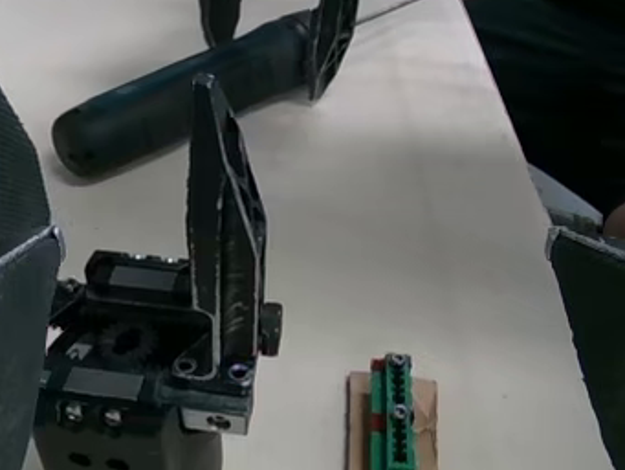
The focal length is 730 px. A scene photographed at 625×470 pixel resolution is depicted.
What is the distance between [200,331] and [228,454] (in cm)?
5.5

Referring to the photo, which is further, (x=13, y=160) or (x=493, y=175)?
(x=493, y=175)

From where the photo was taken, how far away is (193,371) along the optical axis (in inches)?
7.14

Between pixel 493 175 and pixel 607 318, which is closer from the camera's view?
pixel 607 318

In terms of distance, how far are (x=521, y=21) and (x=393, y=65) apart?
599 mm

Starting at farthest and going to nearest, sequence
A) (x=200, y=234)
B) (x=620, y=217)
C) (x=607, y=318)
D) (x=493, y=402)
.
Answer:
(x=620, y=217) → (x=493, y=402) → (x=200, y=234) → (x=607, y=318)

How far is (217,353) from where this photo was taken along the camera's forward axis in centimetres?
17.6

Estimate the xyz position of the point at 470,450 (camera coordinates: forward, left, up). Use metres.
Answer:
(0.236, -0.050, -0.069)

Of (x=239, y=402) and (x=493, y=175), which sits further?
(x=493, y=175)

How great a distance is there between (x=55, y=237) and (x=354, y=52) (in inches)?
14.17

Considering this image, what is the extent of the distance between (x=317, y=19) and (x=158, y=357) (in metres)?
0.239

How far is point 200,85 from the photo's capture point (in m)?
0.150

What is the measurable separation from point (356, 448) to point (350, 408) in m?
0.015

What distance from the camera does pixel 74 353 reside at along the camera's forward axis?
0.619 ft

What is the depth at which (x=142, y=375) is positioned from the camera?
0.593ft

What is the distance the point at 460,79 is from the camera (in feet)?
1.357

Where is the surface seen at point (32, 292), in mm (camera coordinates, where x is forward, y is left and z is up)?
(87, 36, -7)

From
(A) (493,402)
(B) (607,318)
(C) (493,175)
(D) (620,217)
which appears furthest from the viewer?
(D) (620,217)

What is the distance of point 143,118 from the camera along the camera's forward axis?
33.3 cm

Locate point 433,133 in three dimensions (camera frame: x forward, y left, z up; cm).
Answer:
(37.5, -6.1, 5.3)

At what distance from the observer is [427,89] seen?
1.334 ft

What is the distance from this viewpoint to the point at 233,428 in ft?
0.596
